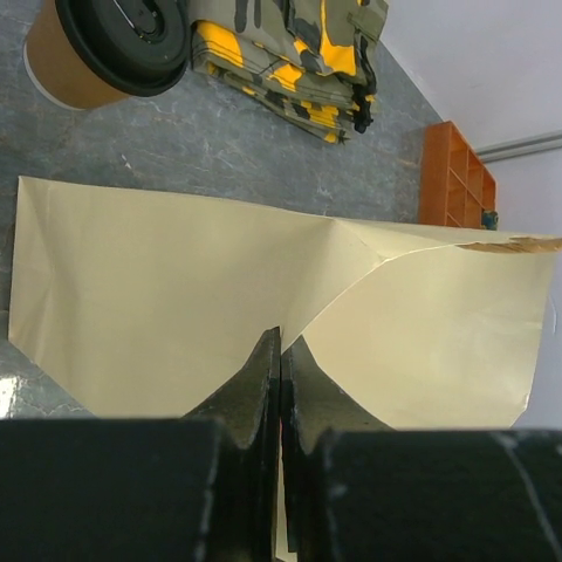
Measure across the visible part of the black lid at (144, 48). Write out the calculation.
Real size ≈ 7.3 cm
Edge pixels: (75, 48), (189, 48)
Size in the image = 189 - 75 = 114 px
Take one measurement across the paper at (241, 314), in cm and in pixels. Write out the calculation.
Real size ≈ 32.2 cm
Edge pixels: (12, 291), (537, 345)
Size in the image = √((537 - 12)² + (345 - 291)²) = 528 px
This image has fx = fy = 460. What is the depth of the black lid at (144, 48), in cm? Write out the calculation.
Depth = focal length · real size / size in the image = 460 · 7.3 / 114 = 29.5 cm
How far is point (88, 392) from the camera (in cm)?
21.9
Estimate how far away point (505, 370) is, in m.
0.26
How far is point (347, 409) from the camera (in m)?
0.08
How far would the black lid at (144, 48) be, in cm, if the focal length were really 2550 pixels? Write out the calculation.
Depth = focal length · real size / size in the image = 2550 · 7.3 / 114 = 163.3 cm
